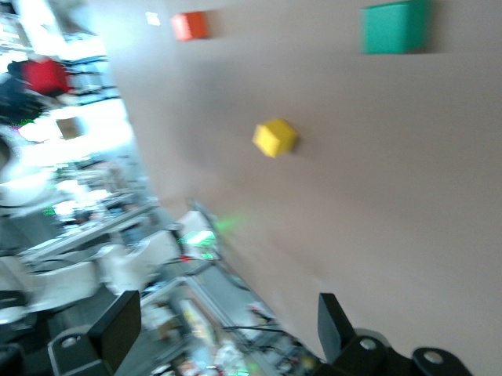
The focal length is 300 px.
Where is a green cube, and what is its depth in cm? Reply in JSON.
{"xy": [394, 27], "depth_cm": 31.9}
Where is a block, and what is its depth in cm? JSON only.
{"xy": [274, 137], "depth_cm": 55.7}
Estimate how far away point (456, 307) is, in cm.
45.1
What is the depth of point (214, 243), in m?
1.182
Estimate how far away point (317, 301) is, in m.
0.767
